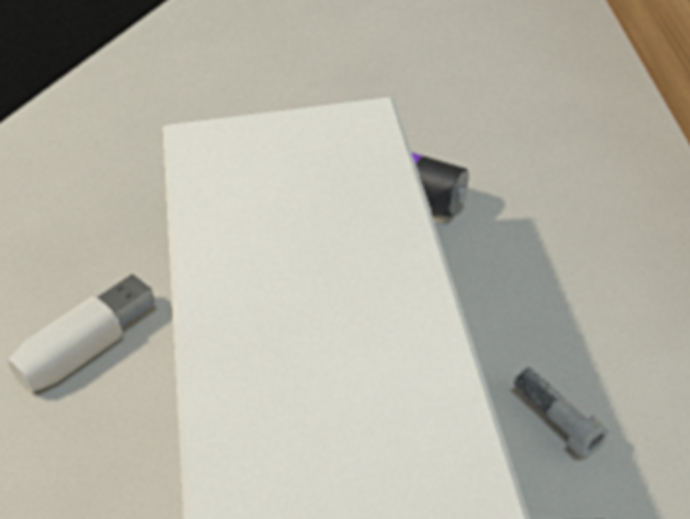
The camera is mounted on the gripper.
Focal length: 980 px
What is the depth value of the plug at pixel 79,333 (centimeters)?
23.7 centimeters
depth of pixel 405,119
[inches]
12.1 inches
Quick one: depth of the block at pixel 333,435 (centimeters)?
17.2 centimeters
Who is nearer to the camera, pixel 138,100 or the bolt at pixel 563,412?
The bolt at pixel 563,412
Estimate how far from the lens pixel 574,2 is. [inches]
13.9 inches
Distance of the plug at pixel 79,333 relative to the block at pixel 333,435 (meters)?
0.090 meters
